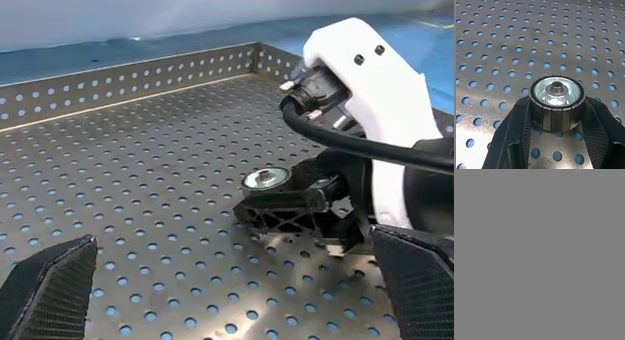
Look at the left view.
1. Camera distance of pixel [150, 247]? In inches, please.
10.8 in
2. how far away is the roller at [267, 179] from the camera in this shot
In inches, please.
11.2 in
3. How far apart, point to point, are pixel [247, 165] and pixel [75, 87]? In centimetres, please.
18.5 cm
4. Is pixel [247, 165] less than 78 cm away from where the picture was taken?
yep
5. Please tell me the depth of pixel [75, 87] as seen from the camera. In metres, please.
0.401 m
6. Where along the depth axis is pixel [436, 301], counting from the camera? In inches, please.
3.1 in
